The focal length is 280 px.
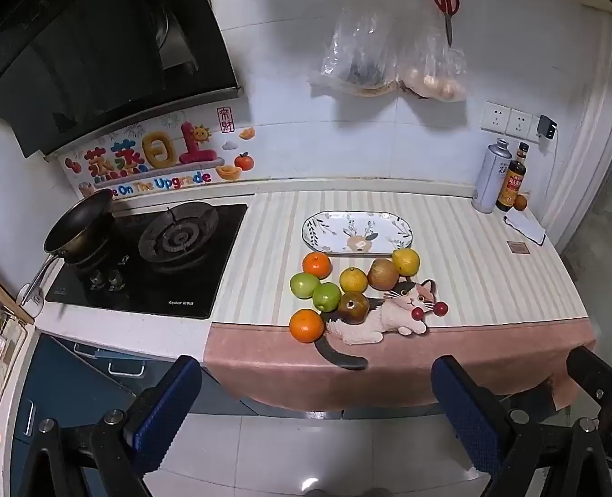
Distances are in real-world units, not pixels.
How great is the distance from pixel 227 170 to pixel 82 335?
0.664 meters

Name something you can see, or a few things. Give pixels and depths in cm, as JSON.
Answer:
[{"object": "cat-shaped mat", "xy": [385, 314], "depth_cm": 55.1}, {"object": "sauce bottle", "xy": [513, 179], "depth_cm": 68.6}, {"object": "pan", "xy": [78, 225], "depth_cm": 78.6}, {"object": "gas hob", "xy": [153, 257], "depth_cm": 67.9}, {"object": "empty oval plate", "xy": [357, 232], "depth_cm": 72.1}, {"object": "folded cloth", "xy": [525, 227], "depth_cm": 69.4}]

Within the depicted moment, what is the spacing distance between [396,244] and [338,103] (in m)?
0.406

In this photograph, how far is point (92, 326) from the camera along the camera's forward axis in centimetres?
57.2

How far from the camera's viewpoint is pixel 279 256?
689 millimetres

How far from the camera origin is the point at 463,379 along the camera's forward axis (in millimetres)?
84

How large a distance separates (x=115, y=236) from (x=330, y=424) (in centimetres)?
113.6

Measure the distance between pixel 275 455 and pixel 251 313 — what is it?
0.824m

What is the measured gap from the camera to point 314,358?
0.497 meters

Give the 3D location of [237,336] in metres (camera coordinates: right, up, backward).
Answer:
(-0.142, -0.177, -0.540)

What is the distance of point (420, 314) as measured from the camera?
1.722 ft

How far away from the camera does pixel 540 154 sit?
0.654 m

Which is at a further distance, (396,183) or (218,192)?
(218,192)

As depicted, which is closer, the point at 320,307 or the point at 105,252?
the point at 320,307

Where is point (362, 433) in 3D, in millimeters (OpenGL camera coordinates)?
(238, -791, -993)

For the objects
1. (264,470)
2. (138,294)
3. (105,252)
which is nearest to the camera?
(138,294)

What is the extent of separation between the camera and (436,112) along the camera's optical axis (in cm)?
65.6

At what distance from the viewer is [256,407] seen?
91.6cm
